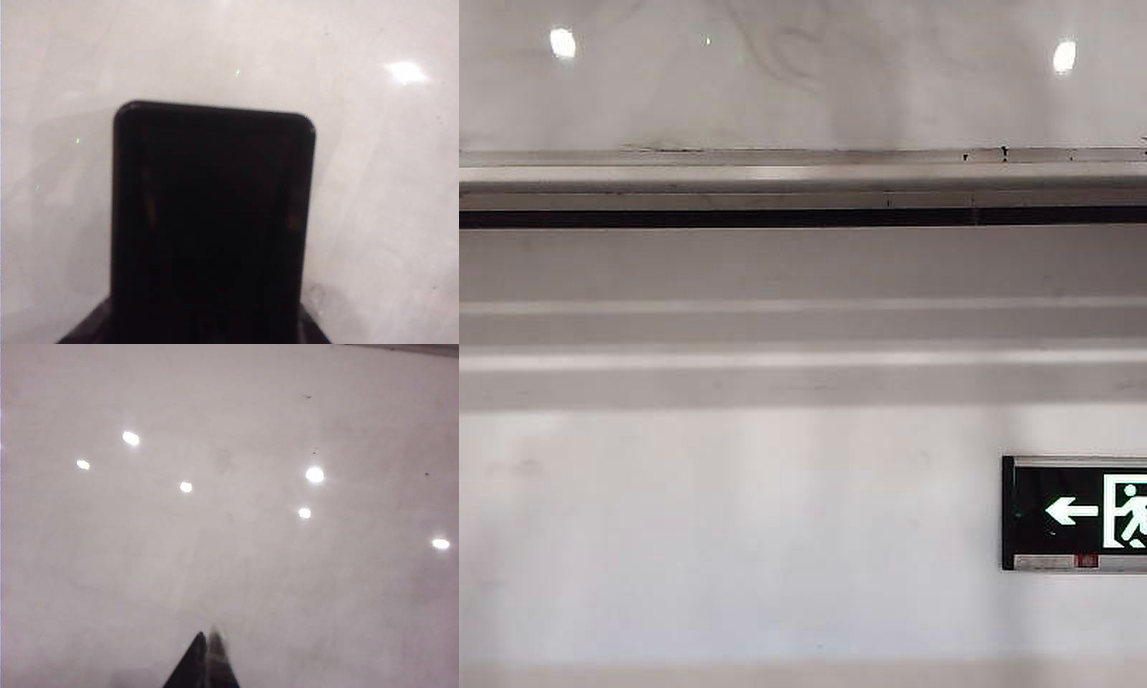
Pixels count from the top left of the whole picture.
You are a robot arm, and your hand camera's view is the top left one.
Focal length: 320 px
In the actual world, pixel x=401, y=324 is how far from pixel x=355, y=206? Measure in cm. 6 centimetres
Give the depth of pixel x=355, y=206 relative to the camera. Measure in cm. 12 centimetres
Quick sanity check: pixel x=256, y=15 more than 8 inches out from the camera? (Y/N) N
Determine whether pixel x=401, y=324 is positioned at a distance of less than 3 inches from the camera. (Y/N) N
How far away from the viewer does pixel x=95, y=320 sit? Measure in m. 0.08 metres
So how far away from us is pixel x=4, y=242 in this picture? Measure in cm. 10 centimetres
